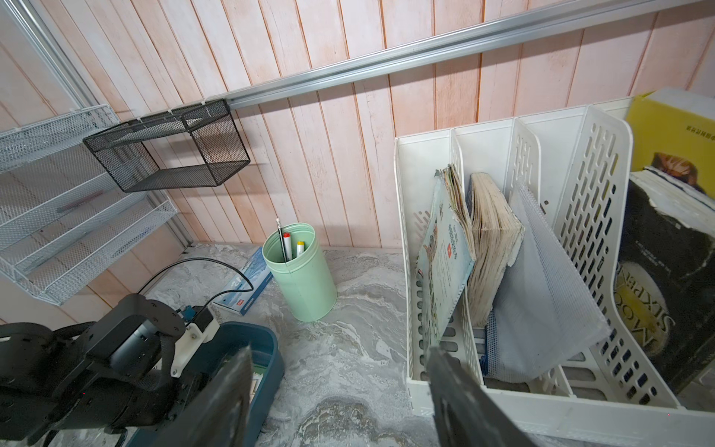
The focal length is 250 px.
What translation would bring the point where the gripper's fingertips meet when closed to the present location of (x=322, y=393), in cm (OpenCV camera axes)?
(-3.4, 21.0, 30.8)

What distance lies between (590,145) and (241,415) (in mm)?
439

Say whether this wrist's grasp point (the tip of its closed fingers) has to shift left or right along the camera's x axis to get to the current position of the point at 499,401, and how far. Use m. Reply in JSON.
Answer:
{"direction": "right", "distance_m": 0.174}

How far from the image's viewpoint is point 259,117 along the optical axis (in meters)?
0.553

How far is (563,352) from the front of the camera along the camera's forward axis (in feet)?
0.771

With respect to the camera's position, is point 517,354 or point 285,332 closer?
point 517,354

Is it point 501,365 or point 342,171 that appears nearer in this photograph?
point 501,365

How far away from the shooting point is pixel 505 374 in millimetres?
344

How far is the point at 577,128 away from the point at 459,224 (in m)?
0.219

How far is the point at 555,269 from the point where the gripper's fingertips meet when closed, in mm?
246

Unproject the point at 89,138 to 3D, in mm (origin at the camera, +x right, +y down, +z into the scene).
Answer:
(-570, -173, 560)

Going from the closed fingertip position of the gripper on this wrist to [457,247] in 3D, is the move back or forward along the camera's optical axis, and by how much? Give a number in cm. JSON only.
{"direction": "forward", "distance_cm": 18.6}

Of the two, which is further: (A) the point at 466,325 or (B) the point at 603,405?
(A) the point at 466,325

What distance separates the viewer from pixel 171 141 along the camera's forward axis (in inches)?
26.26

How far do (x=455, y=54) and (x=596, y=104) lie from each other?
0.184m

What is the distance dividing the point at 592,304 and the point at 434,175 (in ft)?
0.842

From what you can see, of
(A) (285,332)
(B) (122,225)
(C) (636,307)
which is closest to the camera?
(C) (636,307)

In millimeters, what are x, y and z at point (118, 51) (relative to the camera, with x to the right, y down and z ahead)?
(-498, -351, 554)

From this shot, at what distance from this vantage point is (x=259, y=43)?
456 millimetres

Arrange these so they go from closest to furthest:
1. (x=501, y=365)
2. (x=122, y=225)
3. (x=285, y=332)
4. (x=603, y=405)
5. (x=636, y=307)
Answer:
(x=603, y=405) → (x=636, y=307) → (x=501, y=365) → (x=285, y=332) → (x=122, y=225)

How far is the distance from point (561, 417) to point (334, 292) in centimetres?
36.4

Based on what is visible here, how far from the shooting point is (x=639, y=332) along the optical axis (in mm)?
286

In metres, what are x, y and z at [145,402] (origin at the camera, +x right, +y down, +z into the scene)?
(-0.224, 0.193, 0.284)

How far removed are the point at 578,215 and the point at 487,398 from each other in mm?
408

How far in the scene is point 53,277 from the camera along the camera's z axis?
56.5 cm

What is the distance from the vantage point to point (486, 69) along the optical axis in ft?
1.238

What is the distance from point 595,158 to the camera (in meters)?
0.306
